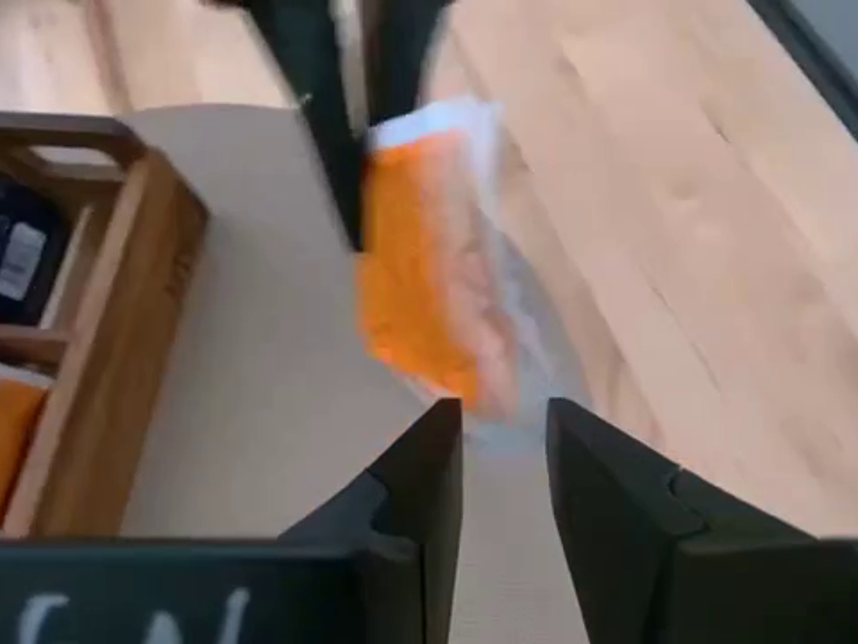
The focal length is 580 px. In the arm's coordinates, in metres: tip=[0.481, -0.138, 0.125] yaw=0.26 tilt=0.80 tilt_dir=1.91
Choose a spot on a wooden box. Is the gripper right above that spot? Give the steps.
Wooden box: pixel (97, 346)
Spot straight below the gripper: (507, 519)
Gap right in the image: about -0.143 m
Gap up in the image: about 0.054 m
Image right, in the arm's axes = (cos(yaw), sin(yaw)) = (cos(0.26), sin(0.26)) = (0.966, 0.257)
Image up, in the arm's axes = (-sin(yaw), cos(yaw)) = (-0.257, 0.966)
Move = gap right * image right + gap up * image up = -0.143 * (0.966, 0.257) + 0.054 * (-0.257, 0.966) = (-0.152, 0.015) m
New position = tip + move = (0.481, -0.138) + (-0.152, 0.015) = (0.329, -0.123) m
Length of the move = sqrt((-0.152)^2 + 0.015^2) = 0.153 m
Lined up (within 0.02 m)? 0.153 >= 0.02, so no
